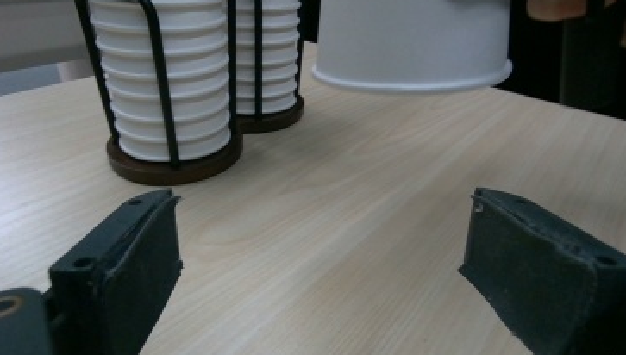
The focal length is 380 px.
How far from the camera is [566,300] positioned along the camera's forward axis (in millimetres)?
70

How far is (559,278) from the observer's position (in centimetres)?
7.1

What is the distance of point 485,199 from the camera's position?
9.3cm

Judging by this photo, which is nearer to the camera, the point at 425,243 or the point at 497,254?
the point at 497,254

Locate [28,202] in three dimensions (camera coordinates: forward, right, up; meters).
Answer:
(0.237, -0.189, -0.017)

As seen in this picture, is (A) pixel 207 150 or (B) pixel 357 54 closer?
(B) pixel 357 54

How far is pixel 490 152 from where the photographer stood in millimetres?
342

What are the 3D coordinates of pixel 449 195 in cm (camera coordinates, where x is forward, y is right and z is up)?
(28.0, 9.9, -1.3)

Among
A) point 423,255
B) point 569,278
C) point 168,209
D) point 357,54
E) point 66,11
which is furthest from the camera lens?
point 66,11

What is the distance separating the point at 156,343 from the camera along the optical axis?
163mm

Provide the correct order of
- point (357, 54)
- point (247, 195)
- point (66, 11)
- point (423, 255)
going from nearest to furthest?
point (357, 54) < point (423, 255) < point (247, 195) < point (66, 11)

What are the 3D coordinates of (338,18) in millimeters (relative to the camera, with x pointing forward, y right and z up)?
(146, 10, 62)

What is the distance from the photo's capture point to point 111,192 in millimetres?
252

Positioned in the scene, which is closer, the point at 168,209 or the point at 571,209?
the point at 168,209

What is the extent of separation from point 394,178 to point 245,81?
0.147 meters

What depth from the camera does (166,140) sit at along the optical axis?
0.251 meters

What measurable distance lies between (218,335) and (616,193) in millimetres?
312

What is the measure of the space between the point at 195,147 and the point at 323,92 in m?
0.214

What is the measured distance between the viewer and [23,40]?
1324 millimetres

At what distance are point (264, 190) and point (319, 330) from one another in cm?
11.7

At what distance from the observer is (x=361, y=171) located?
0.978ft

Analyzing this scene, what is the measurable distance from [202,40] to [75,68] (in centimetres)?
178.5

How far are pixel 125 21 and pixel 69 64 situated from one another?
5.989 ft
